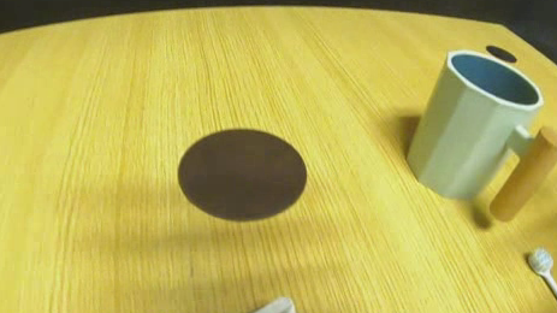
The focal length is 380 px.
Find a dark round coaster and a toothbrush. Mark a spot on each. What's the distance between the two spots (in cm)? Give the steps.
Dark round coaster: at (241, 166), depth ~ 25.1 cm
Toothbrush: at (539, 259), depth ~ 20.4 cm
Offset across the image ~ 21.1 cm
Depth offset = 25.1 - 20.4 = 4.7 cm
Total distance = sqrt(offset across the image**2 + depth offset**2) = sqrt(21.1**2 + 4.7**2) = 21.6 cm
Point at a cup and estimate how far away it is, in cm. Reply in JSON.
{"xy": [486, 96], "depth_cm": 19.4}
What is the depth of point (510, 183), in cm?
20.8
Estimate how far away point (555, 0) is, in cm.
43.9
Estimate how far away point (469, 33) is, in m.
0.478
